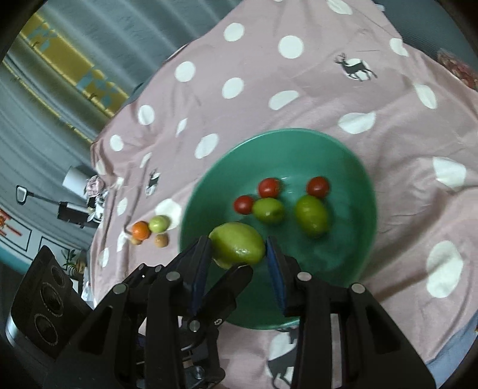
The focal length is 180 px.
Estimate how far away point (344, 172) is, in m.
0.165
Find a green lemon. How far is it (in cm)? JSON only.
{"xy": [239, 244], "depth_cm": 11.1}
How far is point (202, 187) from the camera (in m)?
0.232
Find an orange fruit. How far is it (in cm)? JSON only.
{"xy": [140, 230], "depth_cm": 36.3}
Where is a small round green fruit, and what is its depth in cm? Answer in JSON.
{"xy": [158, 224], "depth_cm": 33.7}
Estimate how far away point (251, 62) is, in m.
0.407
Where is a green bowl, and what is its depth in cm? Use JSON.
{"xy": [298, 132], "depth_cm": 18.3}
